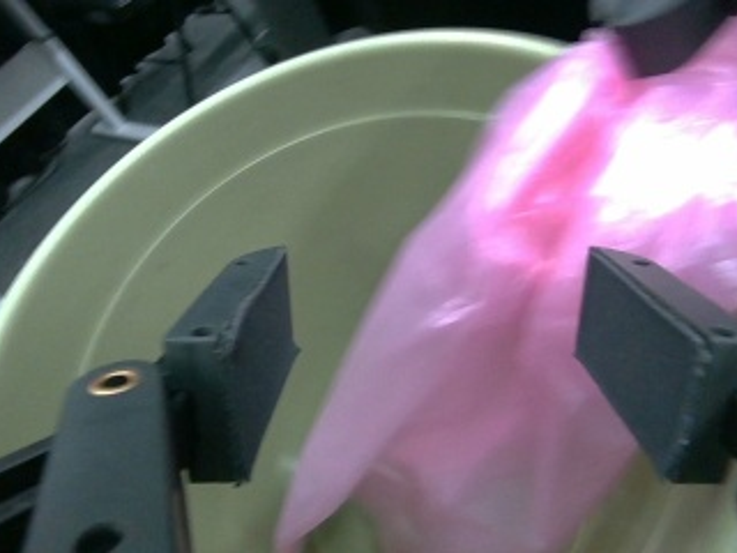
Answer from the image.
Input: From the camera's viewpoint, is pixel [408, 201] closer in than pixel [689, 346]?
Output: No
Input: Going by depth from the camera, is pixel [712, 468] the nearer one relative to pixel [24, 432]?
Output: Yes
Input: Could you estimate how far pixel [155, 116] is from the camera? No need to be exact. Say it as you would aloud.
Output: One thousand eight hundred forty-four millimetres
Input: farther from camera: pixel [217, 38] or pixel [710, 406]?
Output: Pixel [217, 38]
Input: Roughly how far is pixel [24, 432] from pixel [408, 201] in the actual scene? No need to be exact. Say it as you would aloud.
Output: One hundred sixty-six millimetres
